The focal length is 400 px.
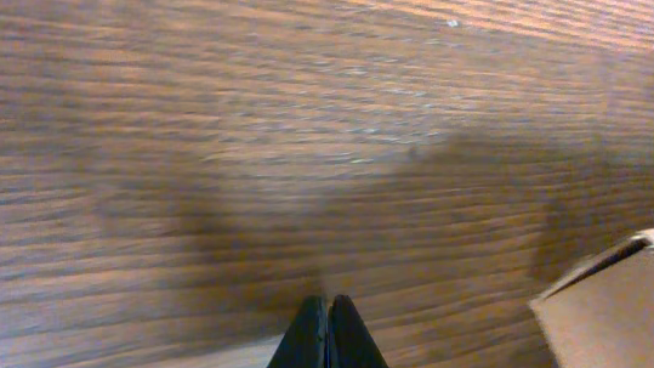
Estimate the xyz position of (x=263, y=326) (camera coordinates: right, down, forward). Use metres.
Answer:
(-0.015, 0.035, 0.098)

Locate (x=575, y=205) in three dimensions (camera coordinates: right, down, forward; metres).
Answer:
(0.088, 0.008, 0.136)

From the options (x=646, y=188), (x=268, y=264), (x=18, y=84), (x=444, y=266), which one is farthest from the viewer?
(x=646, y=188)

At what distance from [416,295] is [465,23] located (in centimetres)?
7.9

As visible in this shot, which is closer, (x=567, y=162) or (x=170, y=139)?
(x=170, y=139)

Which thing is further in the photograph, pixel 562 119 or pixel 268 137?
pixel 562 119

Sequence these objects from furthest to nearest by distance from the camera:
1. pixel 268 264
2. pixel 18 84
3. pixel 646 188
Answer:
pixel 646 188, pixel 268 264, pixel 18 84

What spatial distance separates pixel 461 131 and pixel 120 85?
8.8 centimetres

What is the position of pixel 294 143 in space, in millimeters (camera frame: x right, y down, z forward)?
(-8, -10, 95)

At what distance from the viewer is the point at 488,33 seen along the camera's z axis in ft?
0.37

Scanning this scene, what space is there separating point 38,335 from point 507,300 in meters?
0.13

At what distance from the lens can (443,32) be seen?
107 mm

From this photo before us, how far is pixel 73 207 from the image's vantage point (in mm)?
80

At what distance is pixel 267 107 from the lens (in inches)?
3.61

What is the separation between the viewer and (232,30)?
86 millimetres

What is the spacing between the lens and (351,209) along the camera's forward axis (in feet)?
0.34

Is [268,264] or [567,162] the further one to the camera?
[567,162]

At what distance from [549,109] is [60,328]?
0.474ft

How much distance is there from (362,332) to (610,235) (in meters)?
0.12

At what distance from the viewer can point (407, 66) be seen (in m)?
0.10

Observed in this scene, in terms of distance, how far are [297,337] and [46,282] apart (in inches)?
2.05

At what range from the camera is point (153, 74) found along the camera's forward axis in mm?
82

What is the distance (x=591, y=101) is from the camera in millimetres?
133
